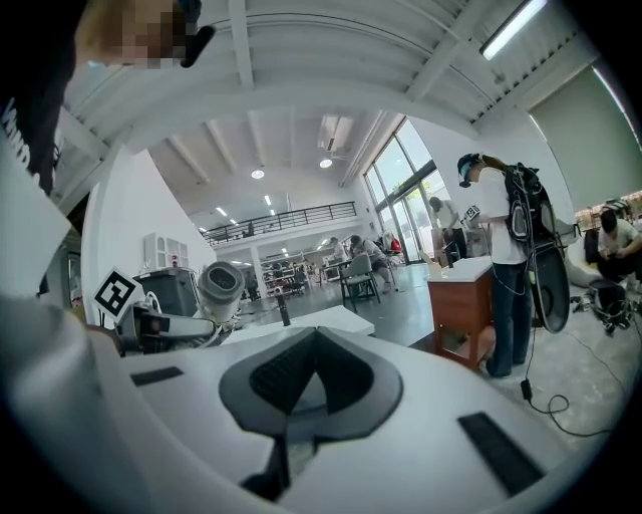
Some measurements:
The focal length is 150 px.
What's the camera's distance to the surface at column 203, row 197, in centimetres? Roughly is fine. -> 613
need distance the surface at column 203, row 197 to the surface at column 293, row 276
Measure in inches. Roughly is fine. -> 235
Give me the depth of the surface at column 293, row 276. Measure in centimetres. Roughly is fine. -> 585
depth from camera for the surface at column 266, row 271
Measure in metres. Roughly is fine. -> 6.11
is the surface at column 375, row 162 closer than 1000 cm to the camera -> Yep.
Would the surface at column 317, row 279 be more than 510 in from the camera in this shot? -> Nope.
